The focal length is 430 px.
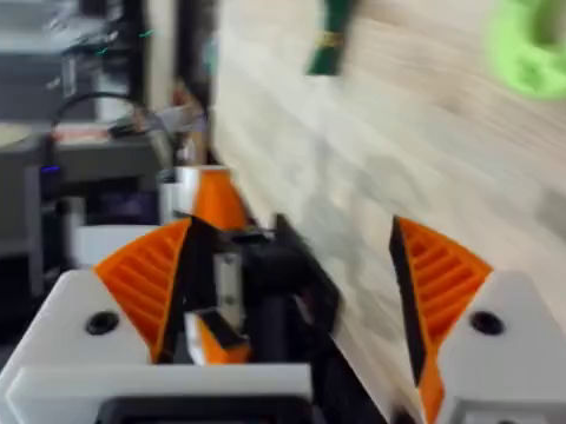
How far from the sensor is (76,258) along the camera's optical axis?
41.4 cm

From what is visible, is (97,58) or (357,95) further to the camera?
(97,58)

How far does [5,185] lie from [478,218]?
343.1 cm

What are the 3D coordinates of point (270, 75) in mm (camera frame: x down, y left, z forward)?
(-204, 18, 640)

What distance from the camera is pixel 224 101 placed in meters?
0.88

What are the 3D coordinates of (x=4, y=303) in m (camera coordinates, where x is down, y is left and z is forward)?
(0.606, 1.846, 2.862)

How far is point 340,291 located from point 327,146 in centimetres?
16.9

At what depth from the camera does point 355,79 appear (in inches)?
17.02

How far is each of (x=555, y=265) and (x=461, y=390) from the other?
20.7 cm

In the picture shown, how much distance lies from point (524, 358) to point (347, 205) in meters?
0.38

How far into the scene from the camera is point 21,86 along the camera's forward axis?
374.8 centimetres

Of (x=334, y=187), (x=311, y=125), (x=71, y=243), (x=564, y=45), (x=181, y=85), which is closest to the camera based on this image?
(x=564, y=45)

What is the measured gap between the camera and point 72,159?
10.239 feet

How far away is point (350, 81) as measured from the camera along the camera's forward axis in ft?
1.44

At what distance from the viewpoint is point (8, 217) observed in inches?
118.32

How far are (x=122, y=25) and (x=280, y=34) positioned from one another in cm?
299.1

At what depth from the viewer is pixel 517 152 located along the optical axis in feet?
0.89

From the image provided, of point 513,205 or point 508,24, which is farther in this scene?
point 513,205

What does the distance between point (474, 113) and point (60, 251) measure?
376 millimetres

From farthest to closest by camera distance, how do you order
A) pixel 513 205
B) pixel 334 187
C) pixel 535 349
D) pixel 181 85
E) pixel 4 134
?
pixel 4 134 → pixel 181 85 → pixel 334 187 → pixel 513 205 → pixel 535 349

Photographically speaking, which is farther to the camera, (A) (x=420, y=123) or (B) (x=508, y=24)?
(A) (x=420, y=123)

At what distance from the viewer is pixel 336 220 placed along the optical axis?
493mm

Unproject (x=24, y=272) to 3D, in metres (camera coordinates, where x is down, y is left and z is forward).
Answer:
(0.433, 1.842, 3.074)
